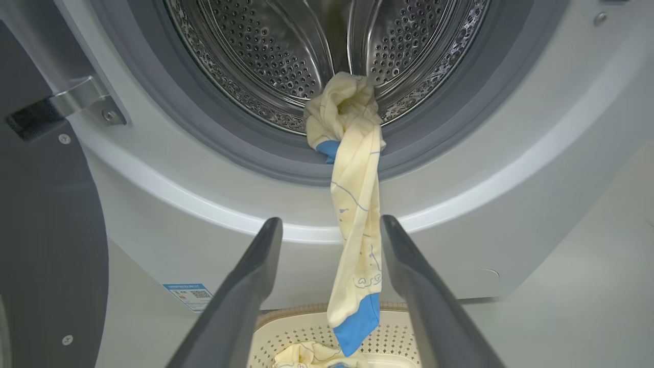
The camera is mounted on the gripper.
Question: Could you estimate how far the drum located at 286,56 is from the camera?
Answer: 49.2 cm

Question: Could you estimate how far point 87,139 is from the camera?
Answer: 20.7 cm

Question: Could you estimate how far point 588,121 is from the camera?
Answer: 19.8 cm

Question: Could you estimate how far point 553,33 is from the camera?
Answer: 16.9 cm

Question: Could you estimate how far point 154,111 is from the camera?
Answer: 20.5 cm

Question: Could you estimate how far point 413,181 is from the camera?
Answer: 25.9 cm

